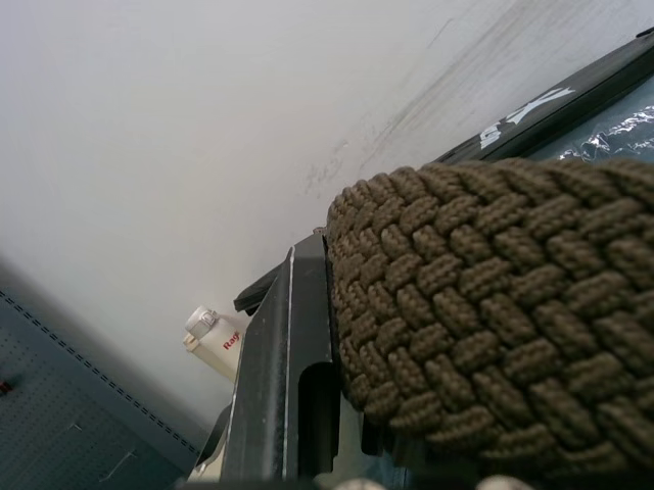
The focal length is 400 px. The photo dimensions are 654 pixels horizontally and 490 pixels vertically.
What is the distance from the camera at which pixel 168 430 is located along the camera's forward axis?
36.84 inches

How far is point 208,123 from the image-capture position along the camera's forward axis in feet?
2.292

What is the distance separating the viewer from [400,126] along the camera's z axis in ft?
2.234

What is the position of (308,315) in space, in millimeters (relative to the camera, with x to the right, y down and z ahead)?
(-3, 12, 67)

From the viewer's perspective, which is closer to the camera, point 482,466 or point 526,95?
point 482,466

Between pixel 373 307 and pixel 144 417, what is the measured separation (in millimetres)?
1008

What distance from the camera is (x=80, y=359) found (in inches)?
34.02

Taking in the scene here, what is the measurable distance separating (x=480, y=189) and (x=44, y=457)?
1.267 m

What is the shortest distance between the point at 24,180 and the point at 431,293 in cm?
98.4

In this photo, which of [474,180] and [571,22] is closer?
[474,180]

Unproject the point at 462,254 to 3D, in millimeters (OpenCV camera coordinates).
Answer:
(20, 2, 60)

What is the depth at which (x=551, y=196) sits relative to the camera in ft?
0.197

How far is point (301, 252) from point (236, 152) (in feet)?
2.207

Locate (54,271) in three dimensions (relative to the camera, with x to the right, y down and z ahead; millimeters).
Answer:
(-583, 60, 845)

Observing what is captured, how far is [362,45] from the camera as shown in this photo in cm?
63.0

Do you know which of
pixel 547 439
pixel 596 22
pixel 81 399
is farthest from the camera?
pixel 81 399

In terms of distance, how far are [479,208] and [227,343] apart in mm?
788

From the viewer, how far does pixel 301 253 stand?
0.077 metres

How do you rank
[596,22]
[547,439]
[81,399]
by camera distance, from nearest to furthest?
[547,439], [596,22], [81,399]

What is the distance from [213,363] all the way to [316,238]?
78.8cm

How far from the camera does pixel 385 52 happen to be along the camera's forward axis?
63.2 centimetres

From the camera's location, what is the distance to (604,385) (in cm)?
5.5

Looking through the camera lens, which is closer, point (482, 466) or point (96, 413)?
point (482, 466)
